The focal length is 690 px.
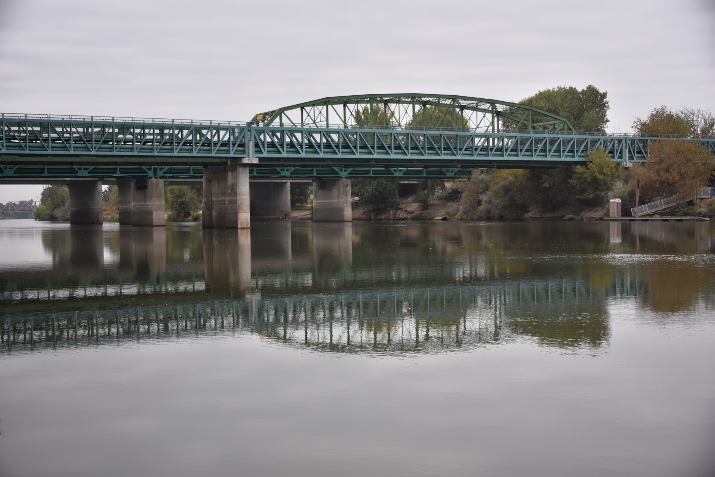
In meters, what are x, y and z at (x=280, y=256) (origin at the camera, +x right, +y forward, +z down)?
(-3.60, 32.06, 0.84)

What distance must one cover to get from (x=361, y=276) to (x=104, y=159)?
5153cm

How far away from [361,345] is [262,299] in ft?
20.2

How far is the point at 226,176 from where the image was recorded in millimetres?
72938

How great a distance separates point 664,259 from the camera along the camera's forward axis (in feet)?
86.6

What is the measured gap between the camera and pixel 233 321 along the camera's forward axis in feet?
46.8

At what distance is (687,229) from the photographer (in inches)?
2045

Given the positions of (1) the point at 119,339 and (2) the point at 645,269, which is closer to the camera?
(1) the point at 119,339

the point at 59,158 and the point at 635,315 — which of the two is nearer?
the point at 635,315

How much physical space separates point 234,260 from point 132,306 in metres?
13.3

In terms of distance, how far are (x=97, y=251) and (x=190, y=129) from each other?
35.2m

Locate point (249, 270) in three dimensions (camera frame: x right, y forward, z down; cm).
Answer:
(-393, 2486, 118)

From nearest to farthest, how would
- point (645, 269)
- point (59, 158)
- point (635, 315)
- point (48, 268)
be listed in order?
point (635, 315) → point (645, 269) → point (48, 268) → point (59, 158)

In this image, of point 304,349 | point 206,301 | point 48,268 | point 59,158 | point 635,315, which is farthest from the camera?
point 59,158

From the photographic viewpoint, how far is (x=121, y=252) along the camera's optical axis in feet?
121

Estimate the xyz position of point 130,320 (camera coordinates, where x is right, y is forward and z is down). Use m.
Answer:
(-4.81, 14.55, 1.73)

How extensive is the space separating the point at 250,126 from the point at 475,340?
62.9 meters

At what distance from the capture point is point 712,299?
627 inches

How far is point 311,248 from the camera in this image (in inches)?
1496

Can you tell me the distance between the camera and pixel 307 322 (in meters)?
13.9

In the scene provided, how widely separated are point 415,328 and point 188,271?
14143 millimetres

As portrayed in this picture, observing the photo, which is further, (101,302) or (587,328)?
(101,302)

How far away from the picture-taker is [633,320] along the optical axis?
13.6 meters
